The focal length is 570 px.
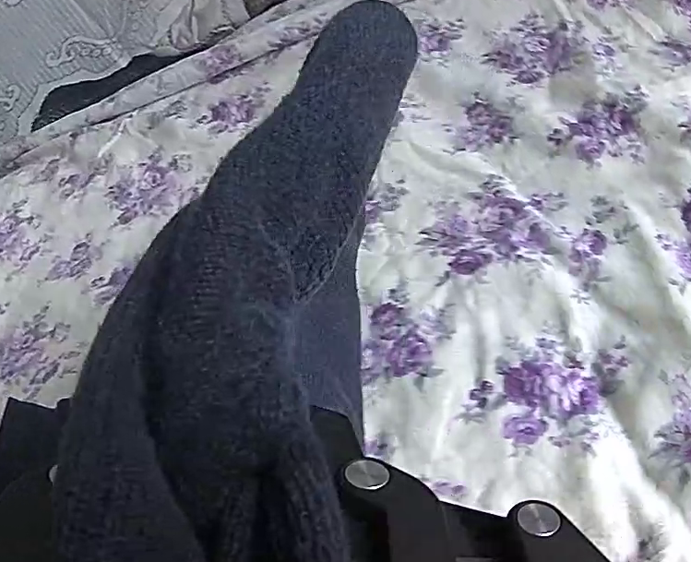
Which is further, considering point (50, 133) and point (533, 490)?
point (50, 133)

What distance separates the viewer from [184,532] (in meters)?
0.073

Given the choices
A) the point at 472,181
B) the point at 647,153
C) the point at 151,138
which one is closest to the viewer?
the point at 647,153

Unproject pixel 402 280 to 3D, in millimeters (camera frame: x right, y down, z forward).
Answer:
(28, 0, 279)

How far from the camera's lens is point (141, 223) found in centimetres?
41.5

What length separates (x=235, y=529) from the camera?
7.6 cm

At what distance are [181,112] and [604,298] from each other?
1.233ft

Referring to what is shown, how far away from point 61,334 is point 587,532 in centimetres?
33.5

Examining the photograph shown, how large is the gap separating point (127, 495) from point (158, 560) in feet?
0.037

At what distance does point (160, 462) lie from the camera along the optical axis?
84 millimetres

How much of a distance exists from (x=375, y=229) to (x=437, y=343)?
0.302 ft

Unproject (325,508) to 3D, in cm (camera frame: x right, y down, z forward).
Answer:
(-0.2, 3.3, 7.8)

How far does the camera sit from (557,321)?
0.232m

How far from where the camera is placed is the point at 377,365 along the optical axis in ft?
0.823

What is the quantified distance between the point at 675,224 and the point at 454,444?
0.144 meters

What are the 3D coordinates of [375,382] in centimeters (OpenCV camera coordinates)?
(1.4, 4.4, 24.4)

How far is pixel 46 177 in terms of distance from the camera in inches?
19.48

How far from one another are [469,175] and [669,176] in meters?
0.115

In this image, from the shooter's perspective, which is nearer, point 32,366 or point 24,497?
point 24,497

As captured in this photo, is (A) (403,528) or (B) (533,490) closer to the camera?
(A) (403,528)

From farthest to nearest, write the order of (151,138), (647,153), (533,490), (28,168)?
(28,168)
(151,138)
(647,153)
(533,490)

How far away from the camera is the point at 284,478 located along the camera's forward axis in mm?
81

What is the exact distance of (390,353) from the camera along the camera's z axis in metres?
0.252
